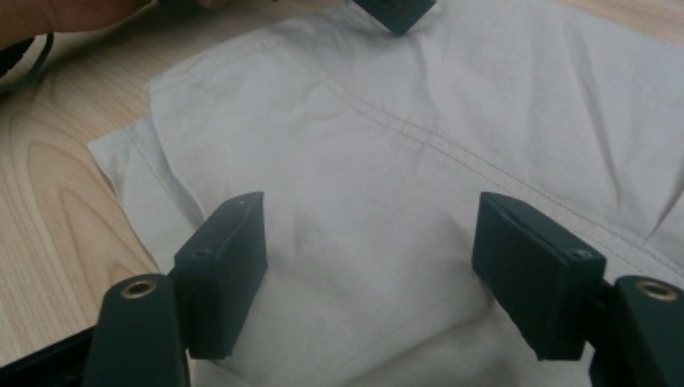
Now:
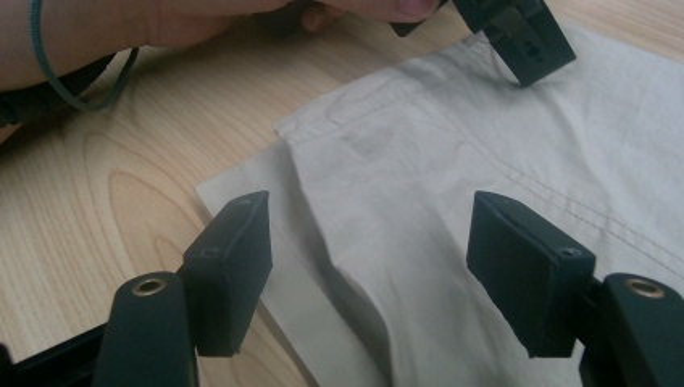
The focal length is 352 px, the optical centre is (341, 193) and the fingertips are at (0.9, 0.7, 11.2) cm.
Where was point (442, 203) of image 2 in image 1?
[282, 134]
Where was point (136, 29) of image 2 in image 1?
[34, 16]
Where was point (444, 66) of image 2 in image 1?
[317, 23]
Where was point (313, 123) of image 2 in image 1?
[173, 76]
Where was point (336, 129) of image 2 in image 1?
[190, 78]
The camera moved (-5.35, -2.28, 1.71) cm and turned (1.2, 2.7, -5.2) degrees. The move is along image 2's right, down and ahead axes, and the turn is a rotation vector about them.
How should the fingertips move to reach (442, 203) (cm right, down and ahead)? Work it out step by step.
Match in image 1: (282, 134)
Lens distortion: small
Corrected for the turn = (282, 134) rotated by (-1.2, -2.7, 5.2) degrees = (270, 135)
Disparity in x = 270 - 442 = -172 px
Pixels from centre = 270 - 341 = -71 px
Depth = (focal length * move right - pixels from centre * move ahead) / disparity = (352 * (-5.35) - (-71) * 1.71) / (-172) = (-1883.2 - (-121.41)) / (-172) = -1761.79 / (-172) = 10.2 cm
Right of the camera = (x - centre x) * depth / focal length = (442 - 341) * 10.2 / 352 = 2.9 cm
Down from the camera = (y - centre y) * depth / focal length = (203 - 193) * 10.2 / 352 = 0.3 cm
From the fingertips = (right, down, depth) - fingertips = (2.9, 0.3, 10.2) - (0.9, 0.7, 11.2) = (2.0, -0.4, -1.0) cm
Is that point where the fingertips would close? maybe
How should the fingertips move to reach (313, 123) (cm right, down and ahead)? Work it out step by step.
Match in image 1: (173, 76)
Lens distortion: small
Corrected for the turn = (173, 76) rotated by (-1.2, -2.7, 5.2) degrees = (165, 66)
Disparity in x = 165 - 313 = -148 px
Pixels from centre = 165 - 341 = -176 px
Depth = (focal length * move right - pixels from centre * move ahead) / disparity = (352 * (-5.35) - (-176) * 1.71) / (-148) = (-1883.2 - (-300.96)) / (-148) = -1582.24 / (-148) = 10.7 cm
Right of the camera = (x - centre x) * depth / focal length = (313 - 341) * 10.7 / 352 = -0.9 cm
Down from the camera = (y - centre y) * depth / focal length = (123 - 193) * 10.7 / 352 = -2.1 cm
From the fingertips = (right, down, depth) - fingertips = (-0.9, -2.1, 10.7) - (0.9, 0.7, 11.2) = (-1.8, -2.8, -0.5) cm
Is that point where the fingertips would close? no
